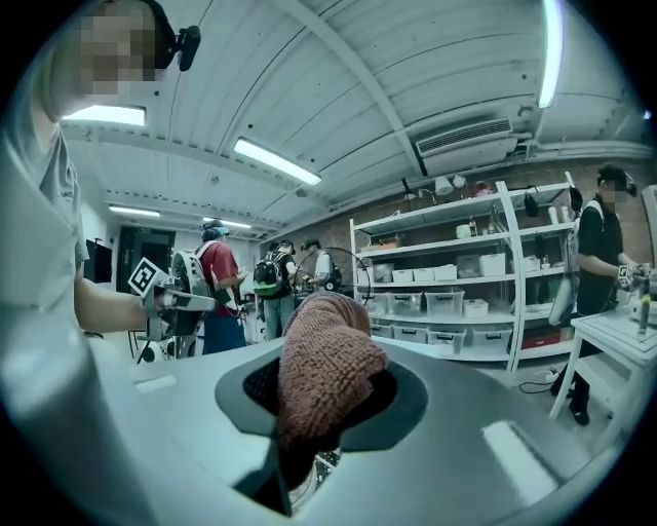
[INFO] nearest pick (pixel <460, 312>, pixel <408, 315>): pixel <460, 312>
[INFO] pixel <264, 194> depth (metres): 2.90
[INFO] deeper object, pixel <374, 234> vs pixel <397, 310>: pixel <374, 234>
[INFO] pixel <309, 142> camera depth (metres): 1.68
